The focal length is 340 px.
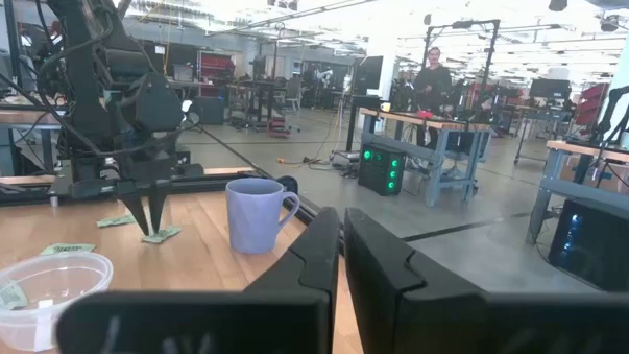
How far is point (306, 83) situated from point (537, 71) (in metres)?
3.445

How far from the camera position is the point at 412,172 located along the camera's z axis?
3969mm

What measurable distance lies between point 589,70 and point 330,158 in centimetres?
383.0

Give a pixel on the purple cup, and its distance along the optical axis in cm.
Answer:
(255, 211), 49.6 cm

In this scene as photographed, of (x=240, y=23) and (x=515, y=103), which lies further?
(x=240, y=23)

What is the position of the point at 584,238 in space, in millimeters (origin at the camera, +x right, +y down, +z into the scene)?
(2044, 466, 2576)

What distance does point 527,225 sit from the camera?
133.52 inches

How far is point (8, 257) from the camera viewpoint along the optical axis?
442 mm

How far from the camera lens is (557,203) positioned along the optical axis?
3285 millimetres

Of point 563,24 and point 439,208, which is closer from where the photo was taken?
point 439,208

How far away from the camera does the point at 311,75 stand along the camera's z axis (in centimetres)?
552.4

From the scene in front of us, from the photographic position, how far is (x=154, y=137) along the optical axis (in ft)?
1.575

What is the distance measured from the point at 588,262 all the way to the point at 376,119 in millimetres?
2265

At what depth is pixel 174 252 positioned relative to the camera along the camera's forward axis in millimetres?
500

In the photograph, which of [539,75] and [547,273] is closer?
[547,273]

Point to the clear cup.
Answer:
(48, 268)

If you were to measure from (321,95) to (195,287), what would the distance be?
17.533ft

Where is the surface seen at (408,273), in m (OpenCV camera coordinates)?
(0.018, 0.019, 0.066)

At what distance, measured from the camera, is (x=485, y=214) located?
344.2 cm
